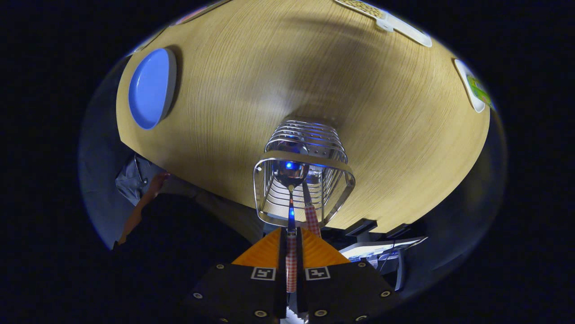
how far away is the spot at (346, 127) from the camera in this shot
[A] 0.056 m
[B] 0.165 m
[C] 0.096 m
[B] 0.165 m
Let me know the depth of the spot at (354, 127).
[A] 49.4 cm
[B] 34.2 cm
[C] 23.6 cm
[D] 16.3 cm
[D] 16.3 cm
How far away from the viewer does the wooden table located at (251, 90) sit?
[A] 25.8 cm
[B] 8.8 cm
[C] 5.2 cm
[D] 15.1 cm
[D] 15.1 cm
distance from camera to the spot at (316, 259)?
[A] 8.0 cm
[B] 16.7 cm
[A] 8.0 cm
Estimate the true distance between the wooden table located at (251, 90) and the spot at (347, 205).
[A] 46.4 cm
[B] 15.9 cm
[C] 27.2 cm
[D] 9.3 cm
[C] 27.2 cm
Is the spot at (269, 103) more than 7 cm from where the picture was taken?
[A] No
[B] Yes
[B] Yes
